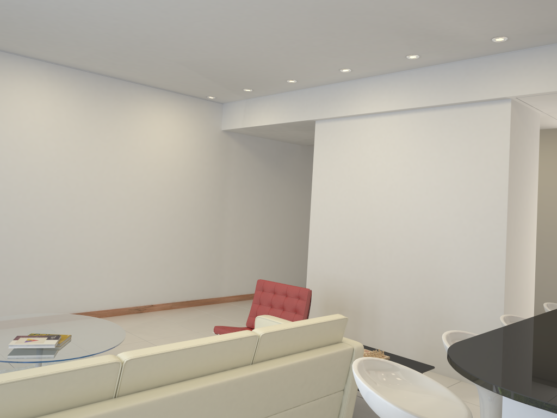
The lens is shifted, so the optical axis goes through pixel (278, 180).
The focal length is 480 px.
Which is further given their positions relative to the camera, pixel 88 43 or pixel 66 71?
pixel 66 71

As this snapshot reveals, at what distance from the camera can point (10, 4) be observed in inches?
163

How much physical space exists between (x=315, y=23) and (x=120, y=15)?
1.71m

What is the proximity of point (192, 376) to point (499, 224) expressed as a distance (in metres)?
3.42

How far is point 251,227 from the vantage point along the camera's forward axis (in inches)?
322

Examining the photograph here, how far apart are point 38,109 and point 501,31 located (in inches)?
201

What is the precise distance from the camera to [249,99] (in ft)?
23.9

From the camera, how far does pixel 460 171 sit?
490 cm

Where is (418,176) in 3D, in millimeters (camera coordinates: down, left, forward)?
(-49, -1524, 5240)

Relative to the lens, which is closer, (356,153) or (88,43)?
(88,43)

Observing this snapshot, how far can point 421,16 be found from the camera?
387cm

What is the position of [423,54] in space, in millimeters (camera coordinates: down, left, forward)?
(-1253, -1438, 4778)

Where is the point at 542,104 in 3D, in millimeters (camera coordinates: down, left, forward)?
(-752, -2597, 4745)

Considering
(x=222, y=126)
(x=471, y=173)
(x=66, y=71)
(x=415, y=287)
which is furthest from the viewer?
(x=222, y=126)

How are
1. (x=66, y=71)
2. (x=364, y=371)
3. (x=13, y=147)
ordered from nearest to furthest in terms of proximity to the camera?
(x=364, y=371) → (x=13, y=147) → (x=66, y=71)

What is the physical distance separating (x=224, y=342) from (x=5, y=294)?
428cm

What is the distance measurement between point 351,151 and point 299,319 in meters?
2.23

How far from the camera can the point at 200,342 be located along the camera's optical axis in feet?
7.72

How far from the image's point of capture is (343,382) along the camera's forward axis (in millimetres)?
3095

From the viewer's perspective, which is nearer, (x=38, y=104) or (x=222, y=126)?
(x=38, y=104)

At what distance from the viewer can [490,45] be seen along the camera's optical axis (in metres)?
4.44

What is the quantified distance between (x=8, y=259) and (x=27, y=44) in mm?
2445

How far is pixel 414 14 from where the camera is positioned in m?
3.85
